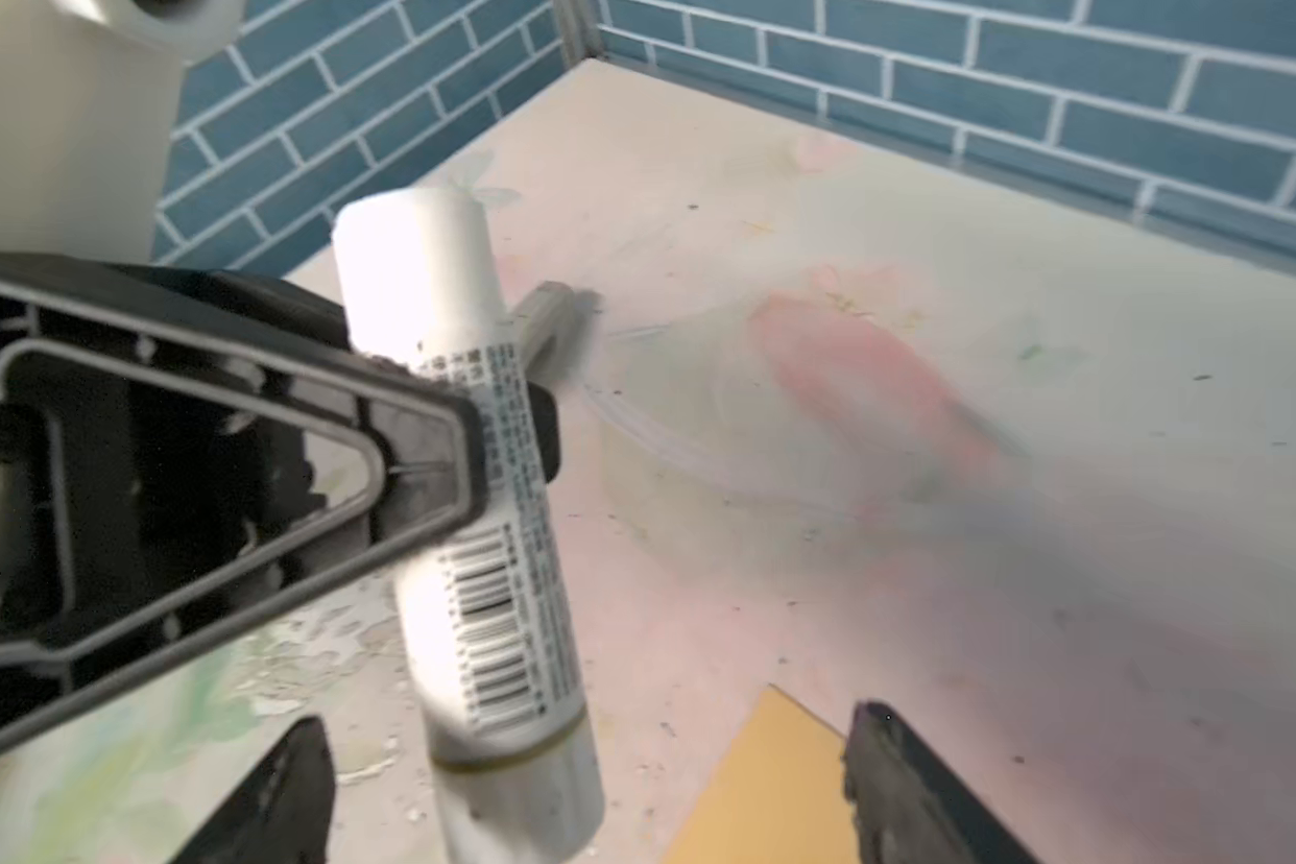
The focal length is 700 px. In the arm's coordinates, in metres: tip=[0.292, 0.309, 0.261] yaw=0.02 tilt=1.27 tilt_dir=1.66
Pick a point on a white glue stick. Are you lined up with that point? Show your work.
White glue stick: at (484, 615)
Spot straight below the gripper: (580, 756)
Offset right in the picture ≈ -0.010 m
Offset up in the picture ≈ 0.013 m
Picture right, in the arm's axes = (cos(yaw), sin(yaw)) = (cos(0.02), sin(0.02)) = (1.000, 0.020)
Picture up, in the arm's axes = (-sin(yaw), cos(yaw)) = (-0.020, 1.000)
Move = offset right × picture right + offset up × picture up = -0.010 × (1.000, 0.020) + 0.013 × (-0.020, 1.000) = (-0.010, 0.013) m
Goal = tip + move = (0.292, 0.309) + (-0.010, 0.013) = (0.282, 0.322) m
Length of the move = √((-0.010)² + 0.013²) = 0.016 m
Lined up (within 0.02 m)? 0.016 < 0.02, so yes
